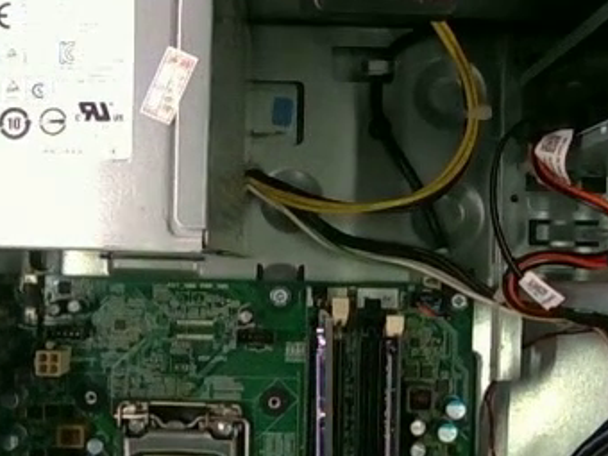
How far off is the point at (29, 447) from the point at (299, 111)?
1) 31.8 centimetres
2) 17.9 centimetres
3) 56.5 centimetres
4) 10.1 centimetres
2
Is the point at (358, 92) more than 17 centimetres from where the picture was taken?
1) No
2) Yes
2
Tell me how far it is between the point at (385, 274) and the point at (358, 92).
1) 1.2 centimetres
2) 7.8 centimetres
3) 2.2 centimetres
4) 4.1 centimetres
2
What's the camera's distance to the point at (467, 279)?
1) 130.8 centimetres
2) 78.2 centimetres
3) 28.0 centimetres
4) 46.8 centimetres
3
Can you estimate how far the point at (372, 435) is from the point at (403, 285)?
1) 3.0 centimetres
2) 6.1 centimetres
2
Give me the range from the camera to the point at (372, 435).
1) 19.1 centimetres
2) 13.2 centimetres
3) 40.1 centimetres
4) 27.7 centimetres
4
